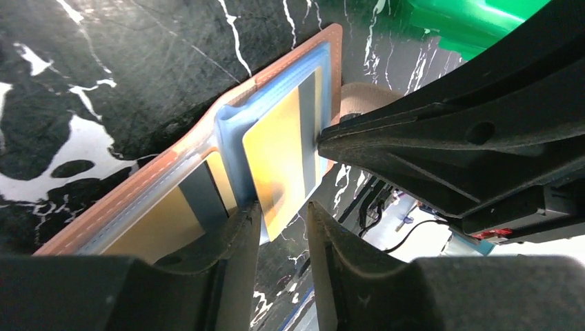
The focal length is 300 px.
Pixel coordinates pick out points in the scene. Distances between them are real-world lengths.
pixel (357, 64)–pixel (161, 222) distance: 140 mm.
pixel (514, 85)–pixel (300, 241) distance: 189 mm.
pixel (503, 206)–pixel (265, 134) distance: 105 mm.
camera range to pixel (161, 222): 104 mm.
